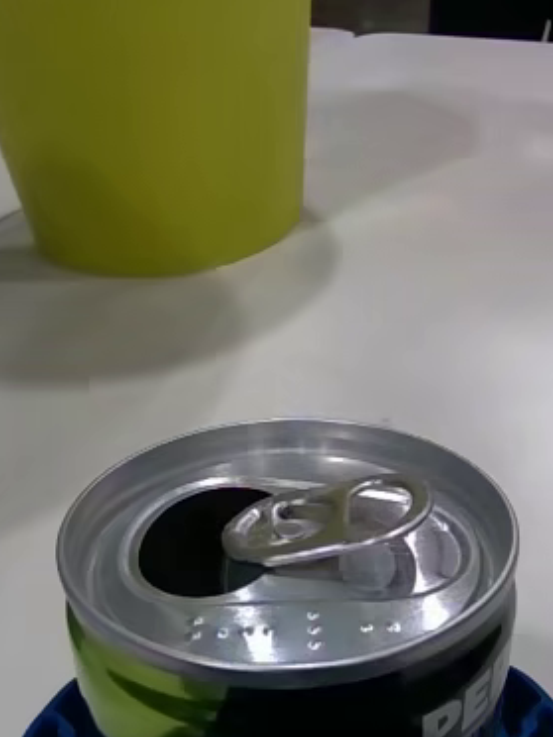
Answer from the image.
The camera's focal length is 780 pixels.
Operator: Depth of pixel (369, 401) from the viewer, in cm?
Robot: around 30.6 centimeters
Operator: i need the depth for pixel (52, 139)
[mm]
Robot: around 371 millimeters
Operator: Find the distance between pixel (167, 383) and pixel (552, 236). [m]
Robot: around 0.226 meters
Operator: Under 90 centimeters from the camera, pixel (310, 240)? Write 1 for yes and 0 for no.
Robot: 1
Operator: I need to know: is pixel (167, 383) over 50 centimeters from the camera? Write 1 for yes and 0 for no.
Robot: 0
